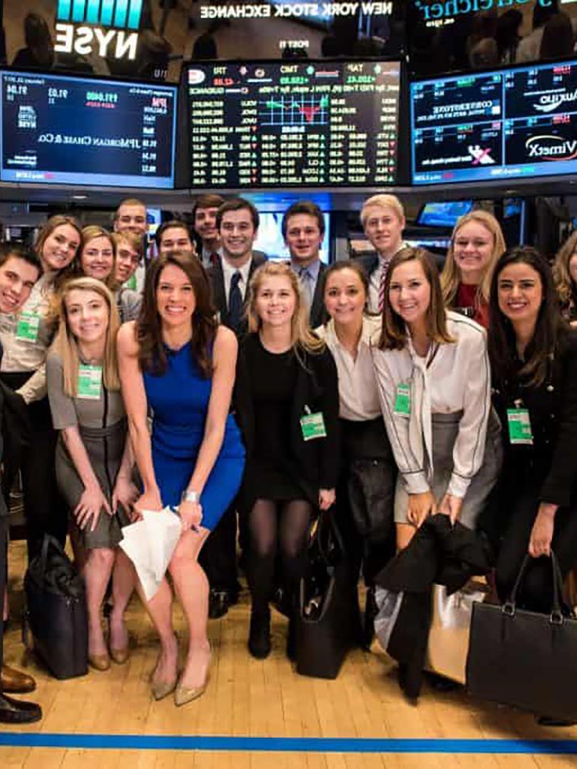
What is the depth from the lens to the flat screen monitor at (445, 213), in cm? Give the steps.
Opposite edges: (420, 212), (471, 210)
Physical size across the view ≈ 34.5 cm
Apparent size = sqrt((471 - 420)^2 + (212 - 210)^2) = 51 px
Focal length ≈ 800 px
Distance from the camera = focal length * physical size / apparent size = 800 * 34.5 / 51 = 541.2 cm
